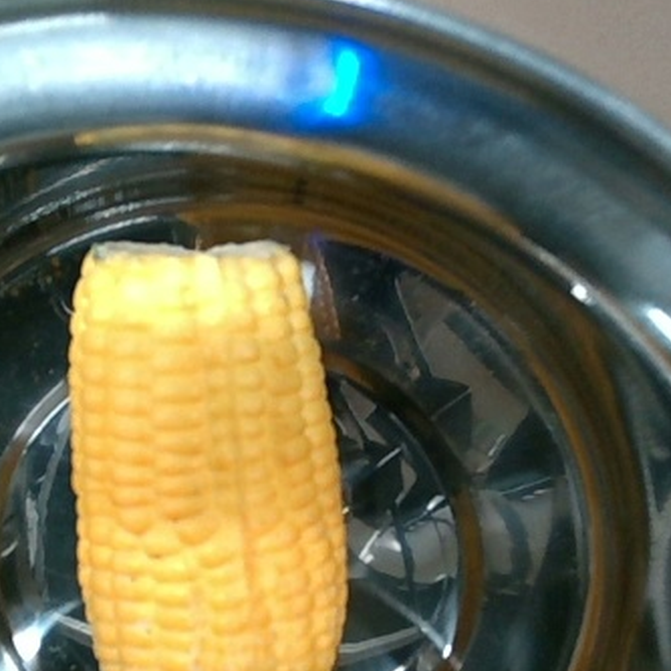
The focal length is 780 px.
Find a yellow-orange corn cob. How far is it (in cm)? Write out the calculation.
Position in the image: (206, 464)
Edges: (81, 580), (343, 564)
Size in the image = √((343 − 81)² + (580 − 564)²) = 262 px
Physical size ≈ 4.5 cm
Distance from the camera = focal length × physical size ÷ size in the image = 780 × 4.5 ÷ 262 = 13.4 cm
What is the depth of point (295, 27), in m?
0.11
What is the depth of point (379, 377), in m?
0.21
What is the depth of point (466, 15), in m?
0.22
